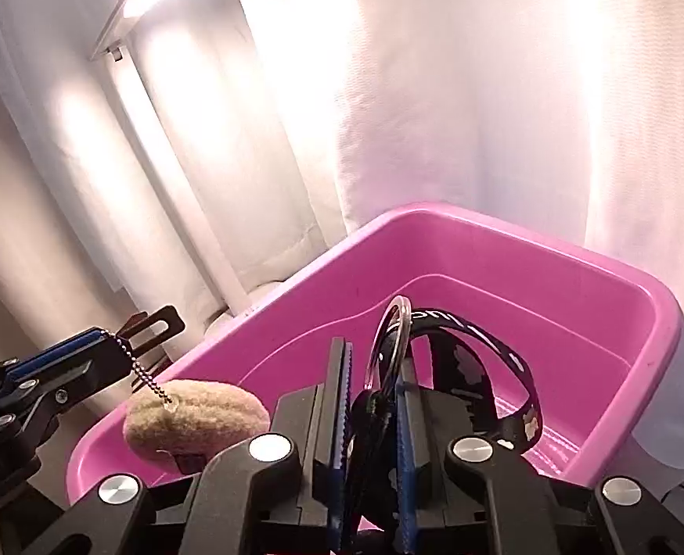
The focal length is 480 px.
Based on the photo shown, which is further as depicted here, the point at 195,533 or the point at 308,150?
the point at 308,150

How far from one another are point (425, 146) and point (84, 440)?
330 millimetres

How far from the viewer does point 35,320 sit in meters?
0.48

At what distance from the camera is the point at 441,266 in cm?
40.5

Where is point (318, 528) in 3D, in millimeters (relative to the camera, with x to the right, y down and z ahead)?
(-4, 38, 66)

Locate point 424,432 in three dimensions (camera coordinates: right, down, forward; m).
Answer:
(0.015, 0.029, 0.085)

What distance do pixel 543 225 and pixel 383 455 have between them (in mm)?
320

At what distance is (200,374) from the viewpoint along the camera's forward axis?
0.33 meters

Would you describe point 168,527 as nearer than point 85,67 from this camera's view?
Yes

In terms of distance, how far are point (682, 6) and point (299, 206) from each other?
1.758 feet

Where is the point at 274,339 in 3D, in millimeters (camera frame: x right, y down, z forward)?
(-51, 47, 359)

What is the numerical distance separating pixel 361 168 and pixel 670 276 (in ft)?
0.79

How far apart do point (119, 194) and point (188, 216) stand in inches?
3.46

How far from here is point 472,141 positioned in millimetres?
368

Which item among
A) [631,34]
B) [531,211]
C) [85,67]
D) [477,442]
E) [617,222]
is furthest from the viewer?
[85,67]

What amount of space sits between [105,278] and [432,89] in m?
0.47

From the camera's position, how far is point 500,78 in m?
0.32

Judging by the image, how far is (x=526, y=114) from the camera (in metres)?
0.32

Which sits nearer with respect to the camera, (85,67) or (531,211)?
(531,211)

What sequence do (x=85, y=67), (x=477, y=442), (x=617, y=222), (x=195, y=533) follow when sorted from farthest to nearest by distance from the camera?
(x=85, y=67)
(x=617, y=222)
(x=477, y=442)
(x=195, y=533)

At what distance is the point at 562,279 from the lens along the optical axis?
0.992 ft

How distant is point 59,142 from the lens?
1.416ft

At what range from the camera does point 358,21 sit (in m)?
0.29
